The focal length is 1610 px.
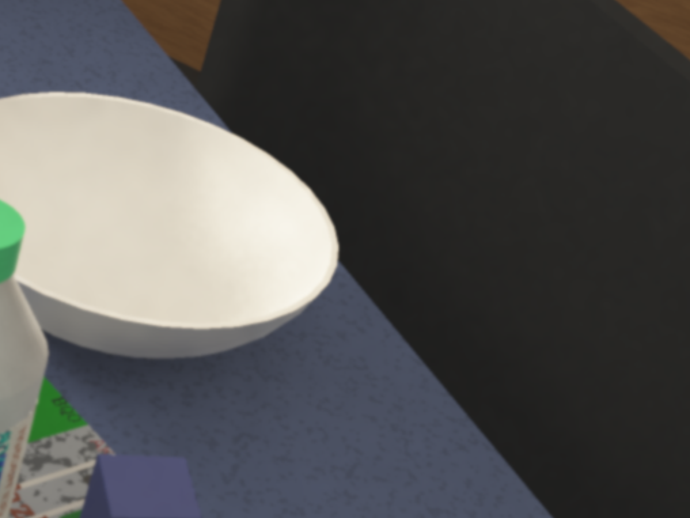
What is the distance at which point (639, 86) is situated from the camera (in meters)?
0.828

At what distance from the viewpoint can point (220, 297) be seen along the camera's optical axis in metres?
0.717

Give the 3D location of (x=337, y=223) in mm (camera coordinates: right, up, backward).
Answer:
(-5, 23, -1063)

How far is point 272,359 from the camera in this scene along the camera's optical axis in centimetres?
70.2

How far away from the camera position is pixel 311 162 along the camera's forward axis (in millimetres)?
1085

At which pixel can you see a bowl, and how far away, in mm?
[148, 225], 746 mm

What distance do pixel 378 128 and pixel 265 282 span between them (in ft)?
1.055

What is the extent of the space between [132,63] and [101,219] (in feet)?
0.590

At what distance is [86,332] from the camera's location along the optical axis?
2.033 feet

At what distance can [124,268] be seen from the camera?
2.348ft

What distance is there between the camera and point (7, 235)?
1.514 feet

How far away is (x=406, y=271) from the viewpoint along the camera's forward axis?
100.3 centimetres

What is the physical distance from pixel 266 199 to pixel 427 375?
0.110 m

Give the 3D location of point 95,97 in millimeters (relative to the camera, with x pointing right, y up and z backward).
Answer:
(-115, 74, -746)
